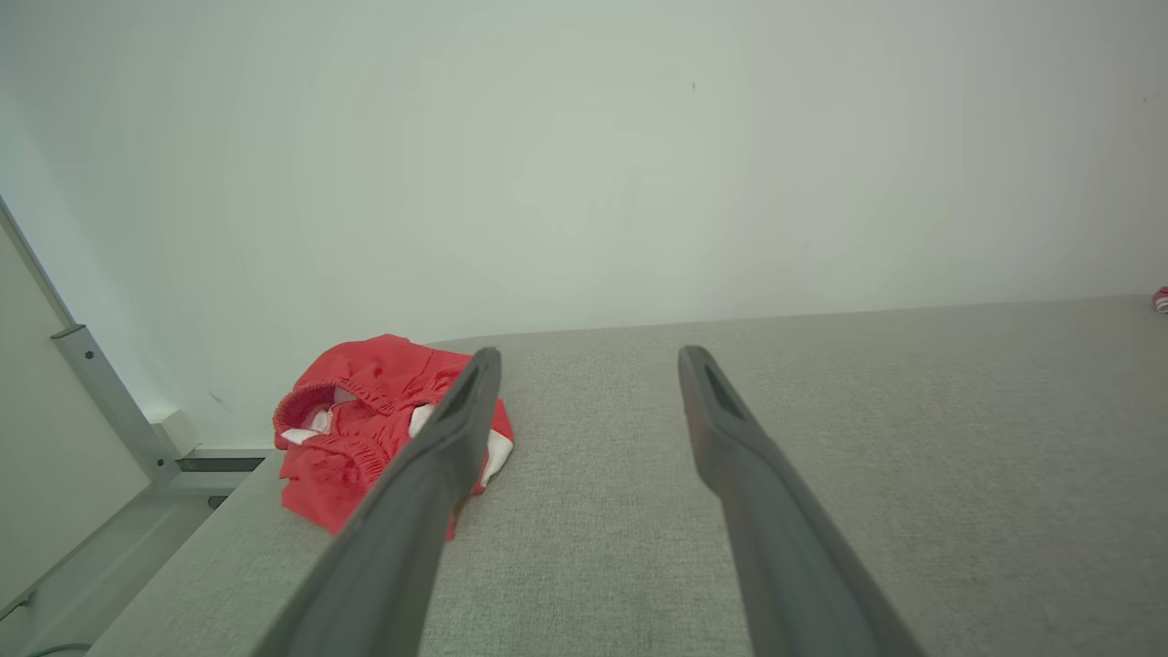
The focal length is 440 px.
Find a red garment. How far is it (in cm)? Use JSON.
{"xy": [395, 372], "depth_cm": 38.9}
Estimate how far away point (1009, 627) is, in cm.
18.7
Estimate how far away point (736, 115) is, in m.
0.544
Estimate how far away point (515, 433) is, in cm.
33.9
